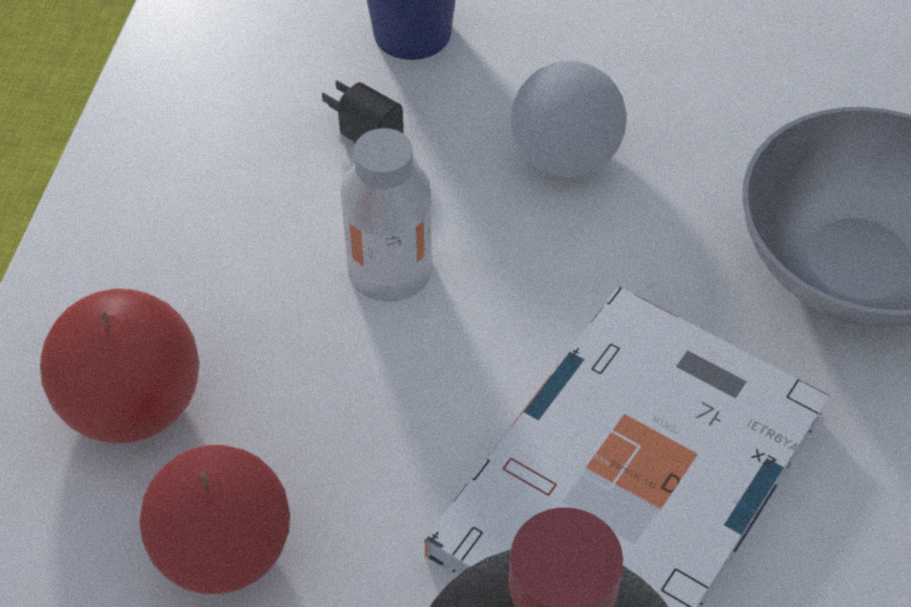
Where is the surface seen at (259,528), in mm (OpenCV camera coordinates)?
(-90, 104, 696)

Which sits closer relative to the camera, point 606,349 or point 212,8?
point 606,349

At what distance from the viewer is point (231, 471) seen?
702 millimetres

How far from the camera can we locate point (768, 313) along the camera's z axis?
83.3cm

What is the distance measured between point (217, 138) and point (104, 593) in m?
0.298

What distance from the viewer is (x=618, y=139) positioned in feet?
2.821

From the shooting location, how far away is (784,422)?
769 mm

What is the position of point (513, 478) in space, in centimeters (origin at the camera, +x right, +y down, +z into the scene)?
(2.9, 8.7, 75.0)

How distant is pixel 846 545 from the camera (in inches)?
29.51

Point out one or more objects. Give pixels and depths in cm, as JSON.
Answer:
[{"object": "ball", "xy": [568, 119], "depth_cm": 84.1}, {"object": "plug", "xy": [364, 110], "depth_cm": 87.9}]

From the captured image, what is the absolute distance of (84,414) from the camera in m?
0.739

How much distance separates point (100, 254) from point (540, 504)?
0.297 metres

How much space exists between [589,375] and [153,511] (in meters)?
0.234

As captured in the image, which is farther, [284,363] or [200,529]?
[284,363]

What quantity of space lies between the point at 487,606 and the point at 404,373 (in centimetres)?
38.4

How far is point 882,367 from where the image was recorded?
2.665 ft

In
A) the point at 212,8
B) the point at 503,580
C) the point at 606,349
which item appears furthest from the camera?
the point at 212,8

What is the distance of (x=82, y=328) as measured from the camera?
740 mm
